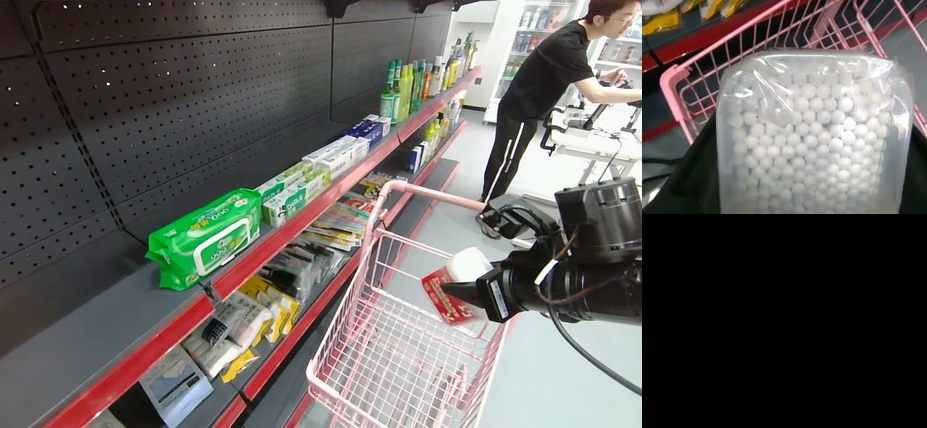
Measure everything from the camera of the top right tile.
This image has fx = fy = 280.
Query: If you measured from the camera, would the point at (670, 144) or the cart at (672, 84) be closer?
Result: the cart at (672, 84)
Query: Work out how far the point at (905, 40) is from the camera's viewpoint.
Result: approximately 125.6 cm
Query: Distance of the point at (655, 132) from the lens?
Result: approximately 108.5 cm
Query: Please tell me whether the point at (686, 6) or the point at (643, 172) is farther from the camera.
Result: the point at (643, 172)
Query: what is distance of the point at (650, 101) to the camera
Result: approximately 105.4 cm
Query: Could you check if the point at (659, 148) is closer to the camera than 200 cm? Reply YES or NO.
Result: YES
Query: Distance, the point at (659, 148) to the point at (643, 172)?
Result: approximately 12.0 cm
